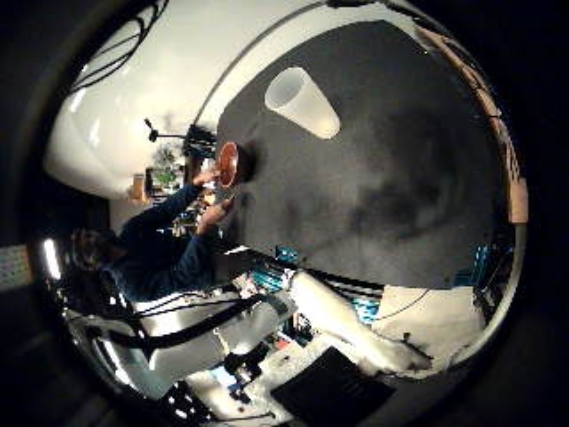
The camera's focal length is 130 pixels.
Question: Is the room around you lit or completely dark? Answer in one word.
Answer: Lit

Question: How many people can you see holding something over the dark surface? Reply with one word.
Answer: One

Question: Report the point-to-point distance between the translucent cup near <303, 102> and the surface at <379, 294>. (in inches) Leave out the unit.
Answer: 20.6

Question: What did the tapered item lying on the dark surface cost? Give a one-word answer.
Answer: Unknown

